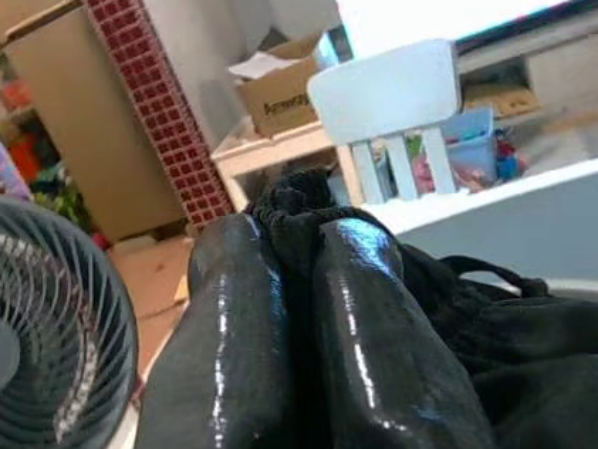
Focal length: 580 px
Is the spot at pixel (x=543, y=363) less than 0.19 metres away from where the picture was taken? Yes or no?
Yes.
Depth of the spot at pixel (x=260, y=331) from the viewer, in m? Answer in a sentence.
Along the camera's viewing axis, the spot at pixel (x=260, y=331) is 0.06 metres out.
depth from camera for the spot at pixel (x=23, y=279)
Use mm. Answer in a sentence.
The camera sees the spot at pixel (x=23, y=279) at a depth of 502 millimetres.
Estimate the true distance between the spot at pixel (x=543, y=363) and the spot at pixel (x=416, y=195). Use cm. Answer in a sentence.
The vector from the spot at pixel (x=543, y=363) to the spot at pixel (x=416, y=195) has a length of 137 centimetres.
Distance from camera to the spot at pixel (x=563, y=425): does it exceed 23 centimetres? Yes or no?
No.
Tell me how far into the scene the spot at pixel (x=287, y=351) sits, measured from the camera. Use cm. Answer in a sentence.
In this image, the depth of the spot at pixel (x=287, y=351) is roughly 6 centimetres.
